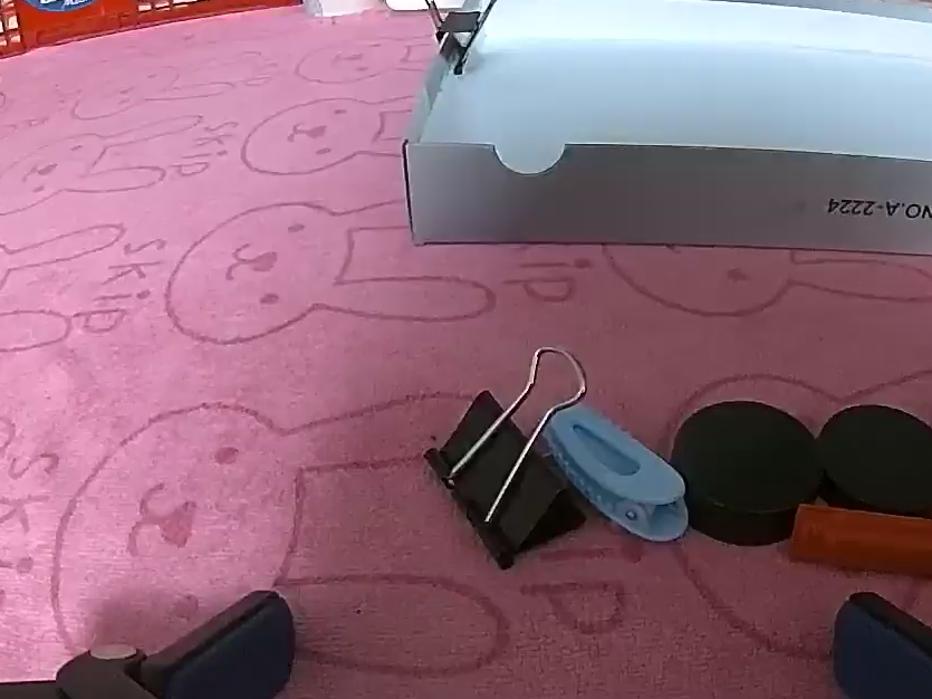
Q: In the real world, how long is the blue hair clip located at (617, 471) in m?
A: The span of the blue hair clip located at (617, 471) along its longest direction is 0.04 metres.
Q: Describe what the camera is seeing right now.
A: A gripper is over a pink cloth holding a black binder clip, a blue clip, two dark round objects and an orange block-like piece, with an open grey box behind them.
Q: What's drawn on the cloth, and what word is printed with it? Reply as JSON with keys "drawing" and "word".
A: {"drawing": "rabbit faces", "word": "skip"}
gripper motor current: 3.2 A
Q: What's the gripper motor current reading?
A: The gripper motor current is 3.2 A.
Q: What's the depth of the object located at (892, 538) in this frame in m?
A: From the look of it, the object located at (892, 538) is 0.16 metres from the camera.
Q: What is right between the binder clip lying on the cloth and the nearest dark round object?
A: The light blue plastic clip is between them.
